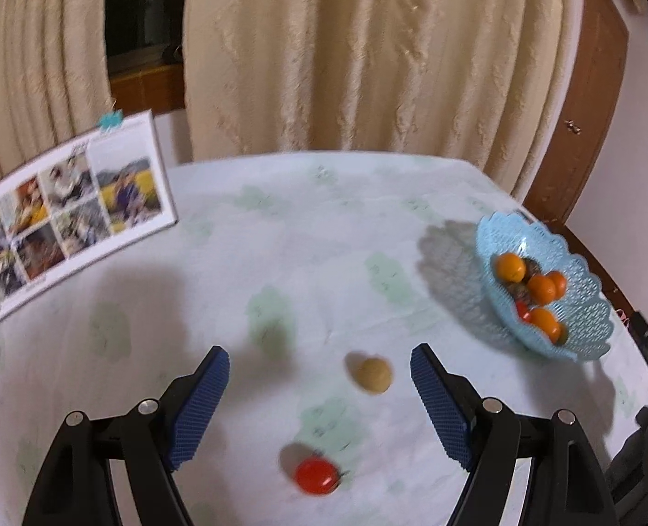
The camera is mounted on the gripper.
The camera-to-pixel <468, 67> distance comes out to 57.1 centimetres.
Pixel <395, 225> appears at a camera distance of 34.7 centimetres.
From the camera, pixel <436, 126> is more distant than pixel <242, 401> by 56.9 centimetres.
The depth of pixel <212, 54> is 42.8 centimetres.
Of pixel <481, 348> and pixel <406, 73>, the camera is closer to pixel <481, 348>.
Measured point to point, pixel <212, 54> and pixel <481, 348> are 65.7 centimetres apart.
